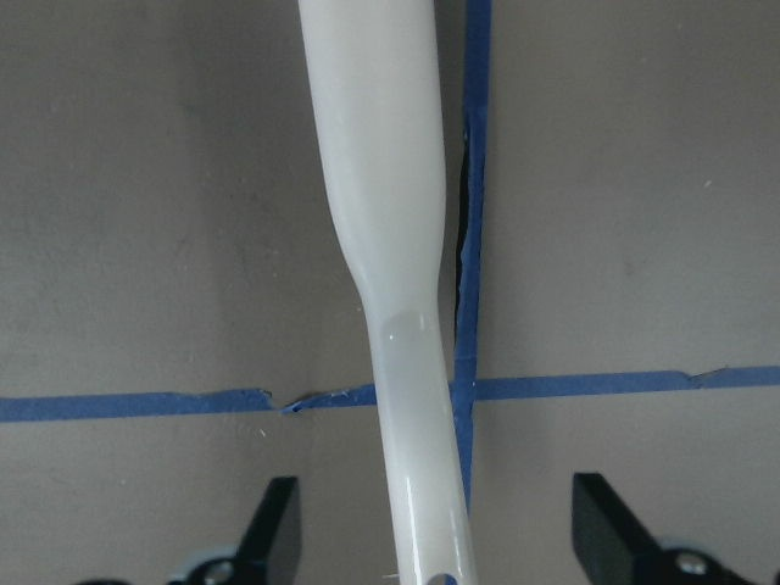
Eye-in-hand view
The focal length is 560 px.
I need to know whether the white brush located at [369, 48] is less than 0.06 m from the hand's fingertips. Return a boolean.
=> False
